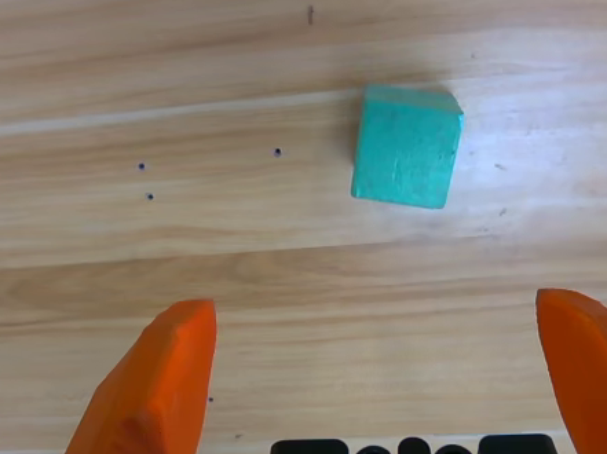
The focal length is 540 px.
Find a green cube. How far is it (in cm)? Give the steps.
Location: (410, 128)
Opposite edges: (400, 202), (416, 90)
Size in pixels = √((416 − 400)² + (202 − 90)²) = 113 px
Actual size ≈ 4.7 cm
Distance from the camera = focal length × actual size / size in pixels = 540 × 4.7 / 113 = 22.5 cm
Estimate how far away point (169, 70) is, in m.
0.247
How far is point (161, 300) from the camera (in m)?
0.309
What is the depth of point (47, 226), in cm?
29.0
